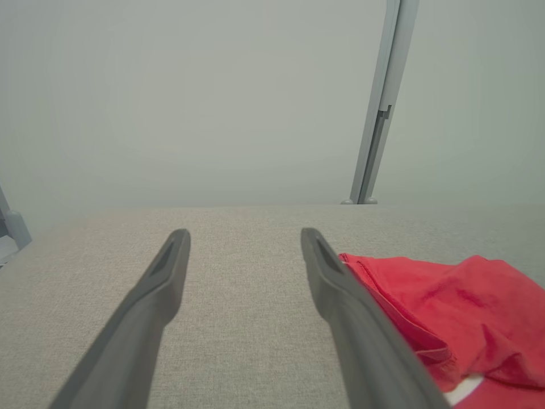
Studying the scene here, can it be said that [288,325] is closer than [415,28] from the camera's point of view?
Yes

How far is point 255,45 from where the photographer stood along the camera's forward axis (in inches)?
24.89

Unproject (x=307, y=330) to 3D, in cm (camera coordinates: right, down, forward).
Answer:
(3.2, 11.9, 25.7)

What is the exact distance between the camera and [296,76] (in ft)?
2.211

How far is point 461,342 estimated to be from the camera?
20.6cm

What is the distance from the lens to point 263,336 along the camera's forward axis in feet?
0.817

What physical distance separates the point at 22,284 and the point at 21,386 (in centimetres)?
15.0

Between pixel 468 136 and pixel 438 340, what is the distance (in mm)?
785

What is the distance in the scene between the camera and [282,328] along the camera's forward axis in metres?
0.257

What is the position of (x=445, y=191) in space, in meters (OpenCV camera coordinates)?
(0.519, -0.038, 0.871)

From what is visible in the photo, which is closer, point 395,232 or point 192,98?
point 395,232

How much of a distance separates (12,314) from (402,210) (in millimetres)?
569

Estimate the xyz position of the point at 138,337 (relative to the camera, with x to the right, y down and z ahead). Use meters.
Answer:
(-0.030, 0.030, 0.059)

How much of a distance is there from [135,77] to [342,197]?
0.624 metres

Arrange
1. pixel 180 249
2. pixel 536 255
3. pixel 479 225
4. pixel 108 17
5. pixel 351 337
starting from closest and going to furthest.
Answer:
pixel 351 337 < pixel 180 249 < pixel 536 255 < pixel 479 225 < pixel 108 17

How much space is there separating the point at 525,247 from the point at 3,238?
1.509 metres

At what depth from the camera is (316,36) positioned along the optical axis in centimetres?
64.4

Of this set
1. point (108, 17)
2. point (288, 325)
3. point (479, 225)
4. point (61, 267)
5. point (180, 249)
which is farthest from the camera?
point (108, 17)

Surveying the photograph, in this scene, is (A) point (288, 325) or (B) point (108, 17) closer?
(A) point (288, 325)

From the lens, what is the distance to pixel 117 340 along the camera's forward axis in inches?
2.21

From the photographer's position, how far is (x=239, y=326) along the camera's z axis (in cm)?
25.6

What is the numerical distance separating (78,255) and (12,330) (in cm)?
12.2

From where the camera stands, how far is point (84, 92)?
61.0 cm
